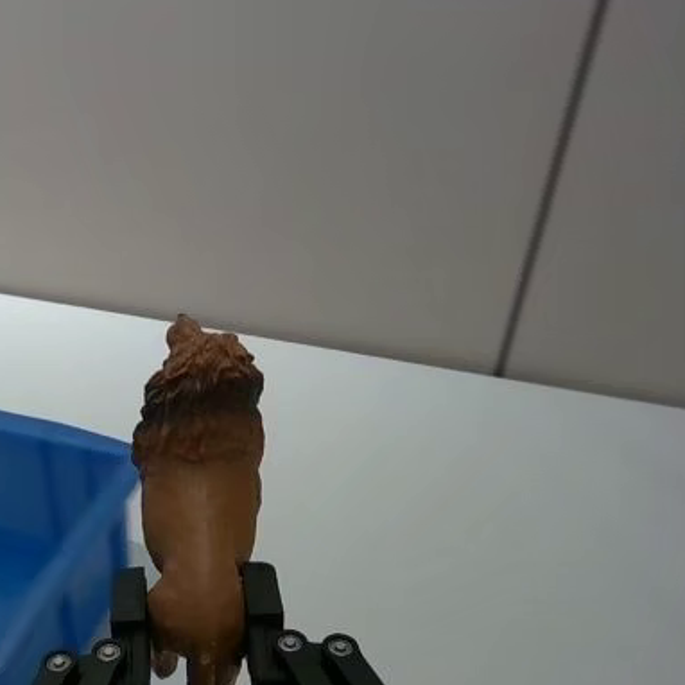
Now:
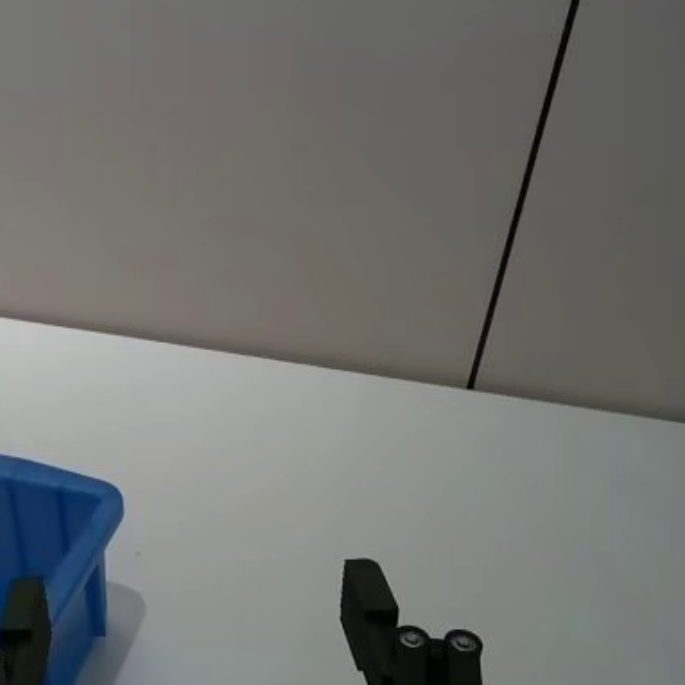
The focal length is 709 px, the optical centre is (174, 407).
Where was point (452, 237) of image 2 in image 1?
[479, 226]
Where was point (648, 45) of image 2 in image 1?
[678, 37]
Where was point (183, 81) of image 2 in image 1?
[221, 71]
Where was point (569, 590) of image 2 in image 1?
[574, 569]
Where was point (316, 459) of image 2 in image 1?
[337, 438]
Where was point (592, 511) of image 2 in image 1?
[606, 496]
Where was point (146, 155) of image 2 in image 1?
[184, 142]
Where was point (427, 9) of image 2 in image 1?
[458, 2]
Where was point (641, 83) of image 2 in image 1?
[670, 74]
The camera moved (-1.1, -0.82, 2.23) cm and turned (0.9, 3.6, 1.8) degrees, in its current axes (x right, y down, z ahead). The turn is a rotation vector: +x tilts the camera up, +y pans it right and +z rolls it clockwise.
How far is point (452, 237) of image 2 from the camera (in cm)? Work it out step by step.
Same point in image 1: (479, 226)
Lens distortion: small
With the camera's turn undone = (479, 226) rotated by (-0.9, -3.6, -1.8) degrees = (421, 234)
Shift in x = 421 − 452 = -31 px
Pixels from centre = 421 − 174 = 247 px
Depth = (focal length × move right − pixels from centre × move ahead) ÷ shift = (709 × (-1.1) − 247 × 2.23) ÷ (-31) = (-779.9 − 550.81) ÷ (-31) = -1330.71 ÷ (-31) = 42.9 cm
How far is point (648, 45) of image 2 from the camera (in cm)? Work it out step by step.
Same point in image 1: (678, 37)
Lens distortion: small
With the camera's turn undone = (678, 37) rotated by (-0.9, -3.6, -1.8) degrees = (599, 51)
Shift in x = 599 − 648 = -49 px
Pixels from centre = 599 − 174 = 425 px
Depth = (focal length × move right − pixels from centre × move ahead) ÷ shift = (709 × (-1.1) − 425 × 2.23) ÷ (-49) = (-779.9 − 947.75) ÷ (-49) = -1727.65 ÷ (-49) = 35.3 cm
